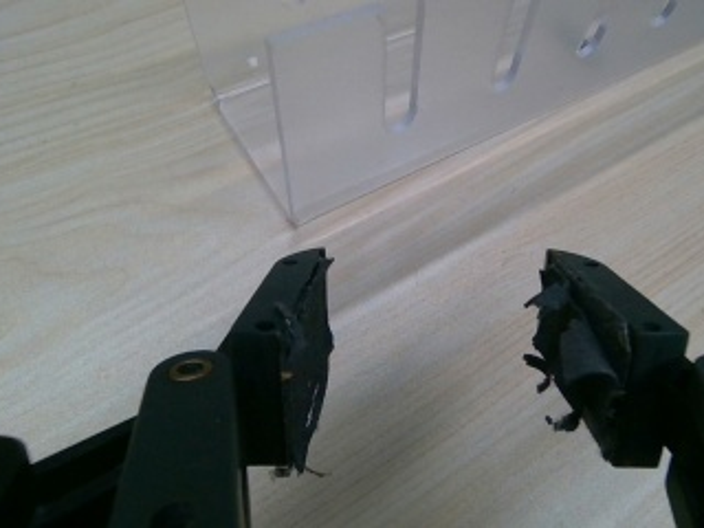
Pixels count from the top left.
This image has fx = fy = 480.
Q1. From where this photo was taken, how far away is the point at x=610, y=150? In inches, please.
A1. Roughly 6.9 inches

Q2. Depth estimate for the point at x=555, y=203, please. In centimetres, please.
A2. Roughly 16.4 centimetres

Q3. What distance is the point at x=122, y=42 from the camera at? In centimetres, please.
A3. Roughly 19.8 centimetres

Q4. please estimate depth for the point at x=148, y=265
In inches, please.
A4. Roughly 5.9 inches

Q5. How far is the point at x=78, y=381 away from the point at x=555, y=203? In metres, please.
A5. Roughly 0.157 metres

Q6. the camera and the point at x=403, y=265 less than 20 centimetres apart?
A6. Yes

